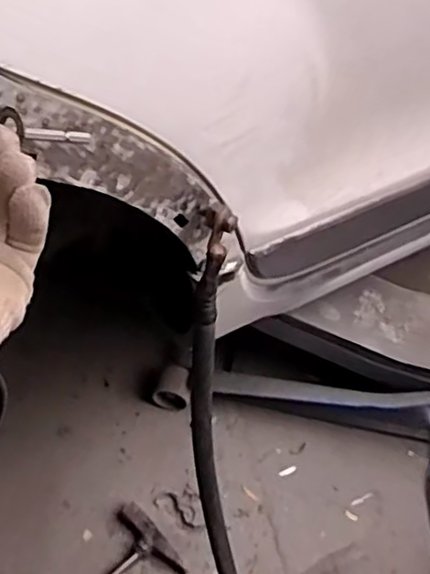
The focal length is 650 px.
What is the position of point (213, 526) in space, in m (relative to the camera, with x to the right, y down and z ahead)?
(-0.003, 0.253, 0.695)

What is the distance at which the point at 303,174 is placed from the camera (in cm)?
62.8

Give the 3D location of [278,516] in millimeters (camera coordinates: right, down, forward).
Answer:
(90, 339, 983)

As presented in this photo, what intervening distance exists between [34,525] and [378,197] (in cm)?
68.4

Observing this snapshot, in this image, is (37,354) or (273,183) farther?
(37,354)

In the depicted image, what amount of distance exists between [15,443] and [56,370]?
136 mm

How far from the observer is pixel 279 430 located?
1.07 meters

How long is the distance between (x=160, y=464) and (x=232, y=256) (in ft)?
1.62

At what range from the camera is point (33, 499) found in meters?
0.98

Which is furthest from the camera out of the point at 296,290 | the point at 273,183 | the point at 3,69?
the point at 296,290

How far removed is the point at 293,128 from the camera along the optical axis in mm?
580

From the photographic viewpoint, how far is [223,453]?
40.28 inches

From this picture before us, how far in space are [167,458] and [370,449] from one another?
0.31 metres

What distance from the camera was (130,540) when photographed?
93.4 cm

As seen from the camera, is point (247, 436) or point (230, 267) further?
point (247, 436)

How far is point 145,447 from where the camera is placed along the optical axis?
1029 millimetres

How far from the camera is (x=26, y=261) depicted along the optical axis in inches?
14.32

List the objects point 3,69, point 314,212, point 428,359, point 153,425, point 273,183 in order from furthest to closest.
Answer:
point 153,425 > point 428,359 > point 314,212 > point 273,183 > point 3,69

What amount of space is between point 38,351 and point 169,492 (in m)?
0.32

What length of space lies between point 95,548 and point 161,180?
65.2 cm

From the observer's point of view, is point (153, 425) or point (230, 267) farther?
point (153, 425)

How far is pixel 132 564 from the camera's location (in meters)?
0.91

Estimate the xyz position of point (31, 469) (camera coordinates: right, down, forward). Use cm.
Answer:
(-29.1, 28.8, 100.6)
